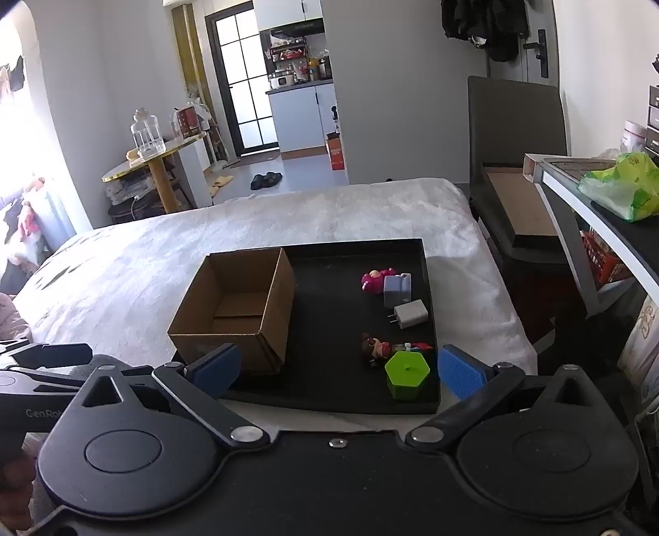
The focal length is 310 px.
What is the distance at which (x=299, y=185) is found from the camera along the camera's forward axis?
7.059ft

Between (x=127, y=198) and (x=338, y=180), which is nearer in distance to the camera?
(x=127, y=198)

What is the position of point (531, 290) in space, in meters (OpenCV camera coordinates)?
(0.419, 0.037, 0.569)

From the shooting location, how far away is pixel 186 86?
2.462 meters

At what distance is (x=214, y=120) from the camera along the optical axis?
281.5 centimetres

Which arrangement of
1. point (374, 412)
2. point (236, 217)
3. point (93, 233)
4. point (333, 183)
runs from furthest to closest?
point (333, 183) → point (93, 233) → point (236, 217) → point (374, 412)

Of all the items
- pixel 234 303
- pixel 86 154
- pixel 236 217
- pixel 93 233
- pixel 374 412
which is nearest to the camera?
pixel 374 412

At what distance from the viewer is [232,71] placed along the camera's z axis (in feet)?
8.485

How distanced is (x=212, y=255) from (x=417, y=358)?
369 mm

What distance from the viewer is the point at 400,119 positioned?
1.475m

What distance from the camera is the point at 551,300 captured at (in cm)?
59.0

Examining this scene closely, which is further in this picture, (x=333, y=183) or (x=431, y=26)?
(x=333, y=183)

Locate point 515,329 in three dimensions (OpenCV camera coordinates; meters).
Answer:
(0.251, 0.079, 0.378)

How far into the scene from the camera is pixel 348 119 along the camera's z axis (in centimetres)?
151.3

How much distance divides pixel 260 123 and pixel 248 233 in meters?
2.709

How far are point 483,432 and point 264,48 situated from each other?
335.5 cm

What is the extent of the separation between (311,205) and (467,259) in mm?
466

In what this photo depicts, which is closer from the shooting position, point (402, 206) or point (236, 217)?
point (402, 206)

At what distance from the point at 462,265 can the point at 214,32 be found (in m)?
3.433

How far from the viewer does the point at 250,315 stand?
1.575 feet

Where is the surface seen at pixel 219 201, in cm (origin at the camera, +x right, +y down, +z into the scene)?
(-89.9, -54.3, 215.8)

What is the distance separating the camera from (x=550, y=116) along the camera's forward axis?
0.701 m

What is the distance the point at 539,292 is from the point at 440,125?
1.233 m
